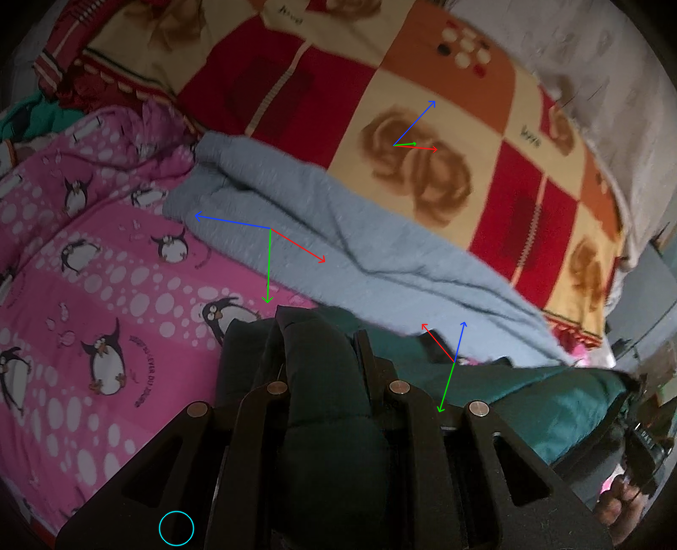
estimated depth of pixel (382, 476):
60 mm
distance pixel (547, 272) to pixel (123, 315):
696 mm
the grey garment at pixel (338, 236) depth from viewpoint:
331 mm
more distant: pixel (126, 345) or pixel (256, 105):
pixel (256, 105)
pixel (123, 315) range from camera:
161 mm
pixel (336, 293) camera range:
294 mm
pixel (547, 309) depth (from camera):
456 mm
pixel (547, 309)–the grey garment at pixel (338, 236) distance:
520 mm
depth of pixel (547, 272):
435 mm
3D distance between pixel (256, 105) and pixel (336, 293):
308 mm
